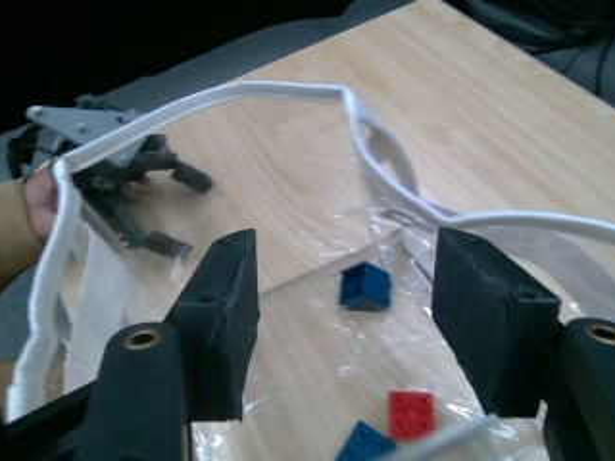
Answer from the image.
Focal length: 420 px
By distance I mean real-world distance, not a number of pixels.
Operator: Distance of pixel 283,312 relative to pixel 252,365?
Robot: About 51 mm.
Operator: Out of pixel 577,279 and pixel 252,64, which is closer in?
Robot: Pixel 577,279 is nearer the lens.
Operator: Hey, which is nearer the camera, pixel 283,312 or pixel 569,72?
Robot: Pixel 283,312, I think.
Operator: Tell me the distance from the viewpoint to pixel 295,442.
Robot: I'd say 304 mm.
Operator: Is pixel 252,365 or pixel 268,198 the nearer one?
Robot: Closer: pixel 252,365
